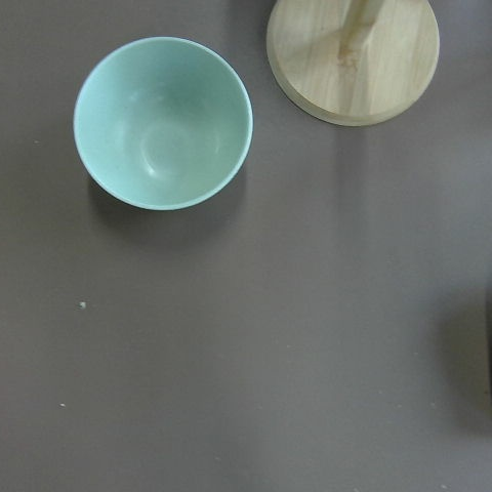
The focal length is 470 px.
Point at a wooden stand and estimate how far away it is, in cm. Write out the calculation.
Position in the image: (353, 60)
Opposite edges: (270, 63), (436, 63)
Size in pixels = 436 - 270 = 166 px
Physical size ≈ 14.4 cm
Depth = focal length × physical size / size in pixels = 470 × 14.4 / 166 = 40.8 cm
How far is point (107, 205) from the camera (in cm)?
40.8
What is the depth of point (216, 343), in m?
0.396
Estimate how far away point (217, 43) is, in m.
0.424
